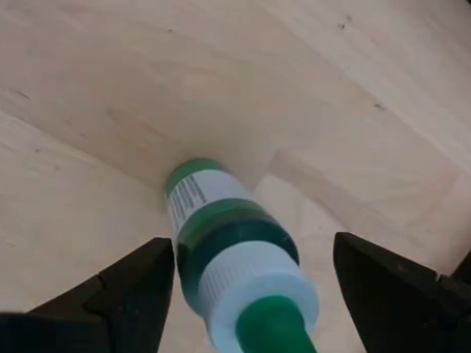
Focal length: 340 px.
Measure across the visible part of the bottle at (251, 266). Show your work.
Actual size ≈ 3.4 cm
Endpoints: (185, 297), (295, 247)
Apparent size = √((295 - 185)² + (297 - 247)²) = 121 px
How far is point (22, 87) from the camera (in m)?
0.13
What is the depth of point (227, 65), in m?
0.14
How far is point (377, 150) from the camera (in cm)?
17.7
